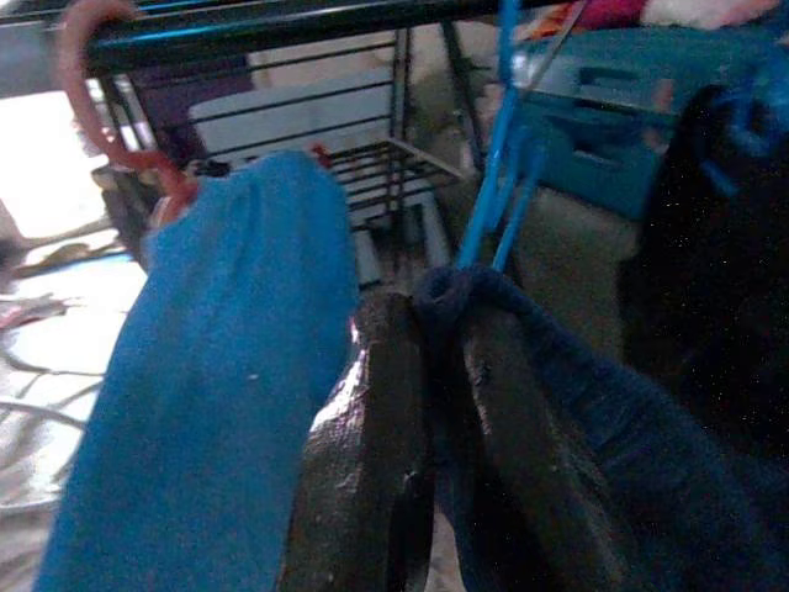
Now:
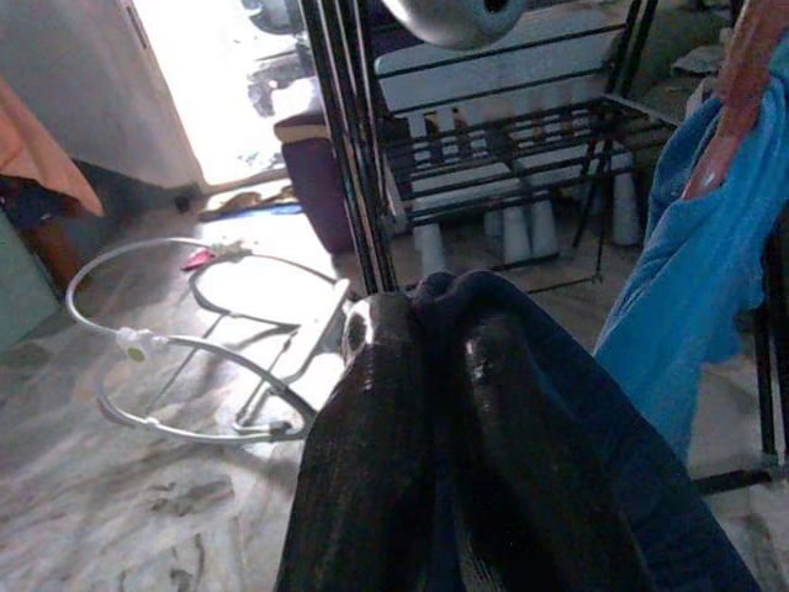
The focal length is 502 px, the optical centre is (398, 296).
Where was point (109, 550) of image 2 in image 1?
out of view
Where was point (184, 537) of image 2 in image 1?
out of view
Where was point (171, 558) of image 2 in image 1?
out of view
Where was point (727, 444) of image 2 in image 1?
hidden
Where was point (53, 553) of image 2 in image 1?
out of view
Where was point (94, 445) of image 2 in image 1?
out of view
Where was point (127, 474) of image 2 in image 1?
out of view
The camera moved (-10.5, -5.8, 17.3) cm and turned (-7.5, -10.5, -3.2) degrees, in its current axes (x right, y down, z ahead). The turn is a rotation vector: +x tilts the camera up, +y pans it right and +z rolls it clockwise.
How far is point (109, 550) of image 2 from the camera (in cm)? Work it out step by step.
Match in image 1: out of view, so can't triangulate
Depth by eye ~ 90.9 cm
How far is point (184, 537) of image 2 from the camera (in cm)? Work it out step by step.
Match in image 1: out of view, so can't triangulate
Depth by eye ~ 90.8 cm
